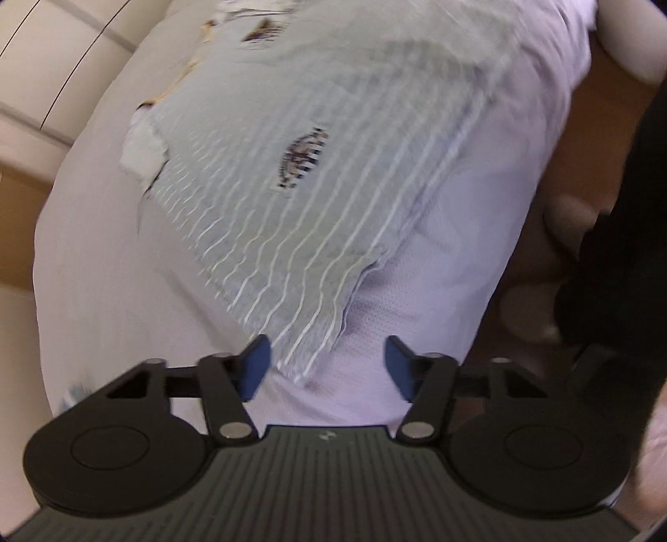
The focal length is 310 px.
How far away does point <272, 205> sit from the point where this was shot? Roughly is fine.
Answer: Around 26 centimetres
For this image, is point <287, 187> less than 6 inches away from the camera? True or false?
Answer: False
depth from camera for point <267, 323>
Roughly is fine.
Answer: Around 24 centimetres
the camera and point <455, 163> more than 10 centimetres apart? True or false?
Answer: True
